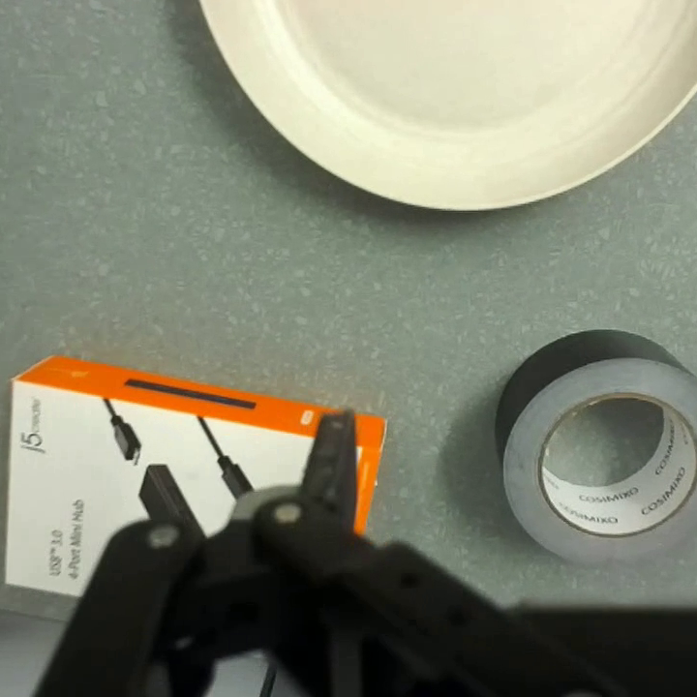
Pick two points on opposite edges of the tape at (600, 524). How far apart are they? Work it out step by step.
True size ≈ 12.4 cm
Edge pixels: (589, 331), (640, 554)
Size in the image = √((640 - 589)² + (554 - 331)²) = 229 px
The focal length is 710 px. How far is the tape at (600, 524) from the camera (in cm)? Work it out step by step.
Distance from the camera = focal length · true size / size in the image = 710 · 12.4 / 229 = 38.4 cm
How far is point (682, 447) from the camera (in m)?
0.380
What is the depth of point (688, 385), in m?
0.349
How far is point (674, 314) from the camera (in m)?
0.391
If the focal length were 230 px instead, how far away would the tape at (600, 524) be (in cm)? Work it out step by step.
Distance from the camera = focal length · true size / size in the image = 230 · 12.4 / 229 = 12.5 cm
